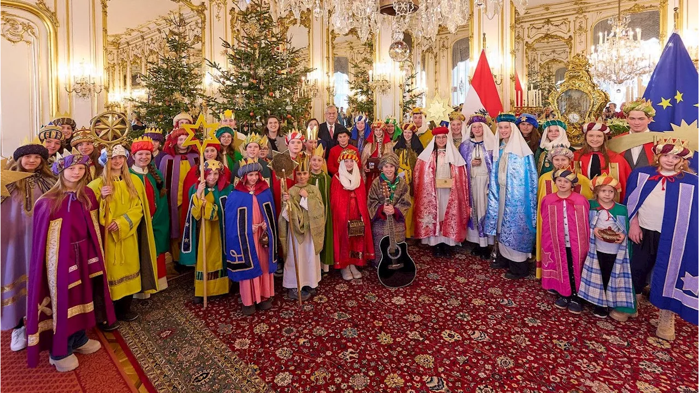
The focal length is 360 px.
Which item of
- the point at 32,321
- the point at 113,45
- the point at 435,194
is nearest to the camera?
the point at 32,321

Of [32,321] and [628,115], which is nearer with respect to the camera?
[32,321]

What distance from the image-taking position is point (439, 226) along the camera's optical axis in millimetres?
5422

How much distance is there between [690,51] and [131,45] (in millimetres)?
17455

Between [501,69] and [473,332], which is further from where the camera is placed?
[501,69]

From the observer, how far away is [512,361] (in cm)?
294

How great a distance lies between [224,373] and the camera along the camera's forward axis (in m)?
2.83

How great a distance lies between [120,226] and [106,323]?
3.37ft

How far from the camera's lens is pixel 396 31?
17.4ft

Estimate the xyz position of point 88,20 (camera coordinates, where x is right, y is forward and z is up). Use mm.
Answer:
(-6518, 8977, 4395)

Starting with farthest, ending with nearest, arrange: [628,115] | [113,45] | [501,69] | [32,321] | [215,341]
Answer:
[113,45]
[501,69]
[628,115]
[215,341]
[32,321]

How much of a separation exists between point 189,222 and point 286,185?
3.72 feet

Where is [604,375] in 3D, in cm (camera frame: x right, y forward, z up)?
(195, 276, -137)

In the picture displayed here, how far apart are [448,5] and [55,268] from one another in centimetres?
533

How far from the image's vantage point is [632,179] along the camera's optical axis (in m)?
3.61

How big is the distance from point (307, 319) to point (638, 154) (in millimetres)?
4078

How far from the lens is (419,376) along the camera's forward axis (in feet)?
9.05

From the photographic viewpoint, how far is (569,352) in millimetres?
3061

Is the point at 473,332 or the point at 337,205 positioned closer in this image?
the point at 473,332

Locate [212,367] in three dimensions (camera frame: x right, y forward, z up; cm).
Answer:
(-111, 290, -138)

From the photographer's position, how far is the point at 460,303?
399 centimetres

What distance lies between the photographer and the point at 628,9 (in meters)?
10.2

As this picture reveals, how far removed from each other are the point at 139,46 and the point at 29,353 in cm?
1400
